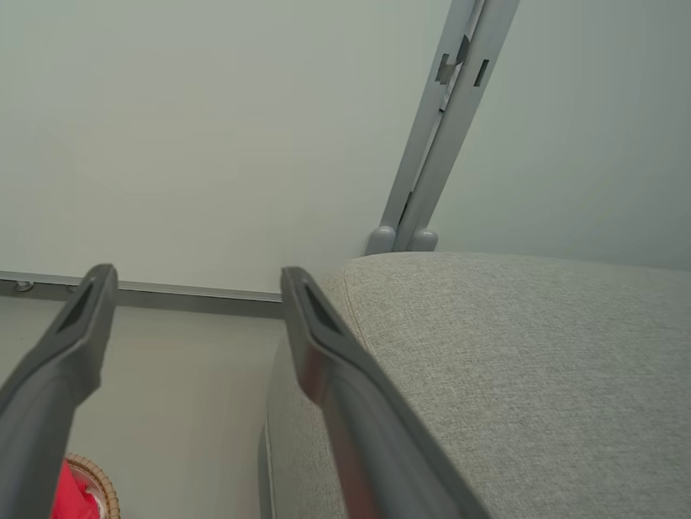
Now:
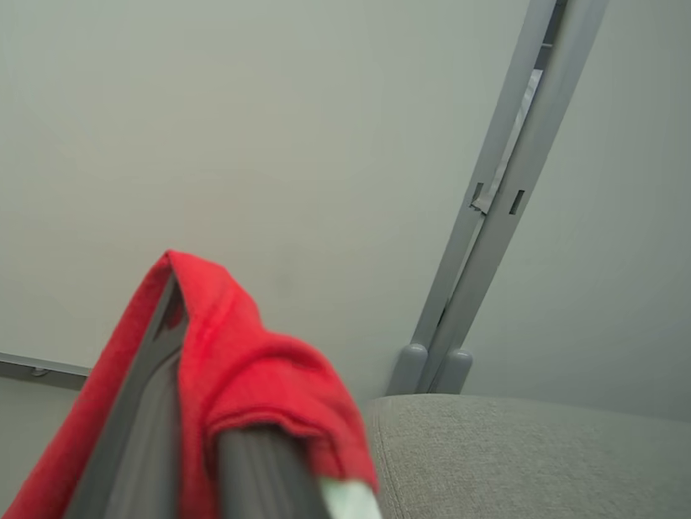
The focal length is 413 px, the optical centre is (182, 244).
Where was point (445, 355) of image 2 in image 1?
[411, 235]
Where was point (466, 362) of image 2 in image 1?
[432, 241]
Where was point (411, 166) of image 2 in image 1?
[378, 41]
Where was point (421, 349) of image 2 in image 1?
[389, 231]
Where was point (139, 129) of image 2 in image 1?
[97, 17]
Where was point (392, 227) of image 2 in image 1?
[359, 108]
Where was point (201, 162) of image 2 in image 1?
[165, 50]
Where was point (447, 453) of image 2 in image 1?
[406, 291]
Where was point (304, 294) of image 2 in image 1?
[276, 185]
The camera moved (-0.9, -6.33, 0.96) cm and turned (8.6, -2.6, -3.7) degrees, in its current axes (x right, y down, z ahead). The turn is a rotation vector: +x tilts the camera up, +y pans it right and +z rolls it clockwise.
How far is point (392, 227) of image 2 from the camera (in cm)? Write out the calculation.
Match in image 1: (359, 108)
Lens distortion: small
Without the rotation = (359, 108) rotated by (-8.6, 2.6, 3.7) degrees = (381, 184)
Shift in y = 184 − 227 = -43 px
Pixels from centre = 184 − 244 = -60 px
Depth = (focal length × move down − pixels from centre × move ahead) ÷ shift = (413 × (-6.33) − (-60) × 0.96) ÷ (-43) = (-2614.29 − (-57.6)) ÷ (-43) = -2556.69 ÷ (-43) = 59.5 cm
